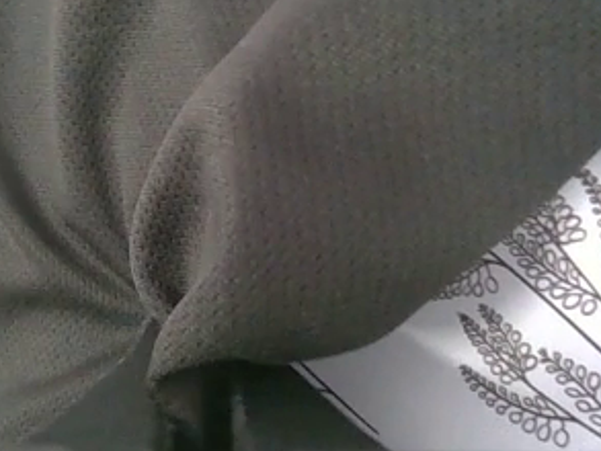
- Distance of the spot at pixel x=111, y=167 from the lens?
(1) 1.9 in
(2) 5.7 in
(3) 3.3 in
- (2)
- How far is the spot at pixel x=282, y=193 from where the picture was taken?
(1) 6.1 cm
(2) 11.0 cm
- (2)
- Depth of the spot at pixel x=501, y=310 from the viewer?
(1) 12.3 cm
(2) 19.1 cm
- (1)
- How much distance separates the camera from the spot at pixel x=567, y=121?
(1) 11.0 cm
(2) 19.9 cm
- (1)
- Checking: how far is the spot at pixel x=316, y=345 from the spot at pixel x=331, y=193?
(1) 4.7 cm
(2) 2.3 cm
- (2)
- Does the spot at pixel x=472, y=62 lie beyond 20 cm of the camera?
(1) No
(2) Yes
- (1)
